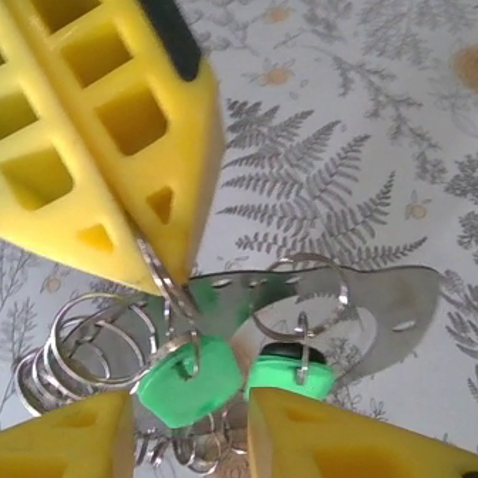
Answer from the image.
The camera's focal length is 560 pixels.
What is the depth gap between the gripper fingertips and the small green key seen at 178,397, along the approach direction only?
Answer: 0.6 in
